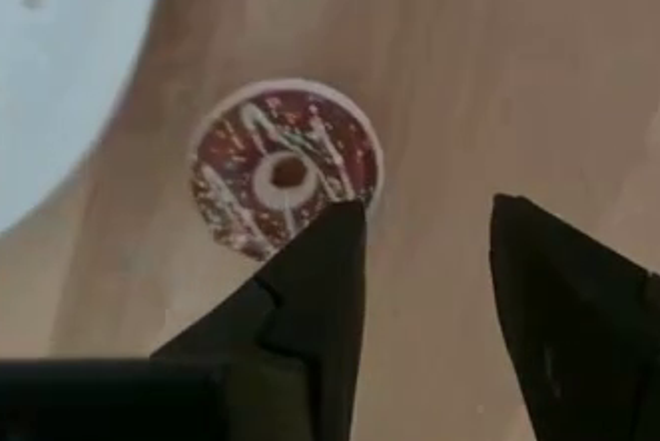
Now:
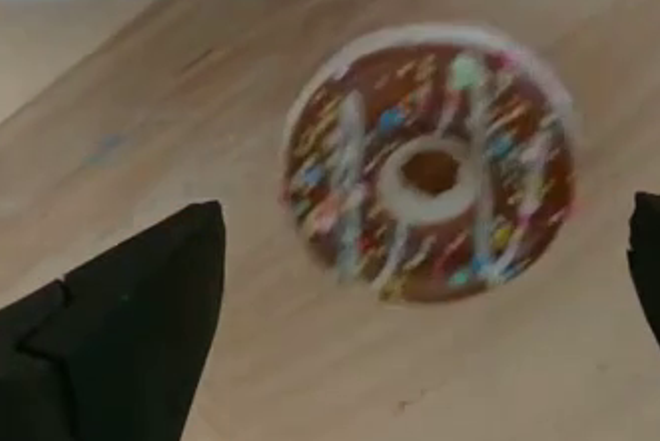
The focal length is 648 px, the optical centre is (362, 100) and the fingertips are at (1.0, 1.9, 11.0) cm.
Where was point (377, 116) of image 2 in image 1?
[224, 167]
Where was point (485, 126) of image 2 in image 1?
[283, 134]
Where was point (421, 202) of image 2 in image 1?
[295, 191]
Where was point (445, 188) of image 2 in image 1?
[304, 174]
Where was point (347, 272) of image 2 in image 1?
[272, 254]
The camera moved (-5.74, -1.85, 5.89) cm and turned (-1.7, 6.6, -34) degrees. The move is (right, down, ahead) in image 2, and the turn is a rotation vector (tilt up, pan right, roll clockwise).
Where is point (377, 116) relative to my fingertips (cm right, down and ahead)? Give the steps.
Same point in image 1: (224, 167)
Lens distortion: small
Without the rotation = (224, 167) rotated by (1.7, -6.6, 34) degrees = (139, 37)
Disparity in x = 139 - 377 = -238 px
Pixels from centre = 139 - 362 = -223 px
Depth = (focal length * move right - pixels from centre * move ahead) / disparity = (648 * (-5.74) - (-223) * 5.89) / (-238) = (-3719.52 - (-1313.47)) / (-238) = -2406.05 / (-238) = 10.1 cm
Right of the camera = (x - centre x) * depth / focal length = (377 - 362) * 10.1 / 648 = 0.2 cm
Down from the camera = (y - centre y) * depth / focal length = (116 - 100) * 10.1 / 648 = 0.2 cm
From the fingertips = (right, down, depth) - fingertips = (0.2, 0.2, 10.1) - (1.0, 1.9, 11.0) = (-0.8, -1.7, -0.9) cm
Would closing now pinch that exact spot? no
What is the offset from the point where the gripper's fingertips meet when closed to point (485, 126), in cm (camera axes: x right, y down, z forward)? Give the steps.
Same point in image 1: (283, 134)
Lens distortion: small
Without the rotation = (283, 134) rotated by (1.7, -6.6, 34) degrees = (210, 43)
Disparity in x = 210 - 485 = -275 px
Pixels from centre = 210 - 362 = -152 px
Depth = (focal length * move right - pixels from centre * move ahead) / disparity = (648 * (-5.74) - (-152) * 5.89) / (-275) = (-3719.52 - (-895.28)) / (-275) = -2824.24 / (-275) = 10.3 cm
Right of the camera = (x - centre x) * depth / focal length = (485 - 362) * 10.3 / 648 = 2.0 cm
Down from the camera = (y - centre y) * depth / focal length = (126 - 100) * 10.3 / 648 = 0.4 cm
From the fingertips = (right, down, depth) - fingertips = (2.0, 0.4, 10.3) - (1.0, 1.9, 11.0) = (1.0, -1.5, -0.7) cm
Would closing now pinch that exact spot? maybe
